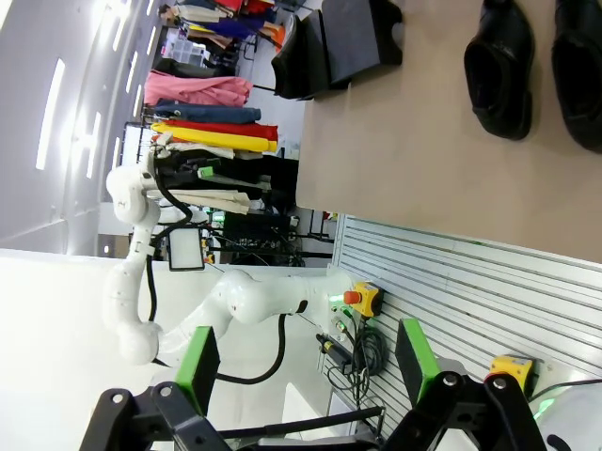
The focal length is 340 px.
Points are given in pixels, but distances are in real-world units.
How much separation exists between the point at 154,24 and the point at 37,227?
4.692m

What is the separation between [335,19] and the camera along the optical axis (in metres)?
0.755

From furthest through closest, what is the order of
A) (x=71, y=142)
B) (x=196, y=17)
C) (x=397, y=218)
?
(x=71, y=142), (x=196, y=17), (x=397, y=218)

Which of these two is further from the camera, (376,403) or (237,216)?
(237,216)

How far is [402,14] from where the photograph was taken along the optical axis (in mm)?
669

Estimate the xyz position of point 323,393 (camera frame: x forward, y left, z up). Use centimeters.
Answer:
(222.9, -14.5, -113.5)

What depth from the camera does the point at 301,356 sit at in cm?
209.9

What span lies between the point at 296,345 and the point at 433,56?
1814 millimetres

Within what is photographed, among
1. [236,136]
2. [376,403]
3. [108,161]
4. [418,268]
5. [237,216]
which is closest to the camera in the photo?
[418,268]

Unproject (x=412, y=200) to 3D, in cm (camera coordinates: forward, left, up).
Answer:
(65.3, -21.7, 6.2)

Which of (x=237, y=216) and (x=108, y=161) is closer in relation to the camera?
(x=237, y=216)

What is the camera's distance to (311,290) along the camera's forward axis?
3.300 feet

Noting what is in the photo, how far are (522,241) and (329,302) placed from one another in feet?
2.157

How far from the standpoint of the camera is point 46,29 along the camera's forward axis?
2670 millimetres

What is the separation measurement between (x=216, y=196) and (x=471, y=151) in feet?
5.694

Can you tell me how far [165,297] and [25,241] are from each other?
11.012ft

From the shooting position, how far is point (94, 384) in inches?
40.95

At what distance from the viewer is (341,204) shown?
0.899 metres

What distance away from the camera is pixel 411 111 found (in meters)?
0.660

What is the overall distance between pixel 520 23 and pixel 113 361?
58.08 inches

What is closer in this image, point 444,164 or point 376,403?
point 444,164

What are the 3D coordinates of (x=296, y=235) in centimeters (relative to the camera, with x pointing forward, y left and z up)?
(312.0, 5.2, -2.9)

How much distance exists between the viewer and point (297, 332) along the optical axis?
1999 millimetres
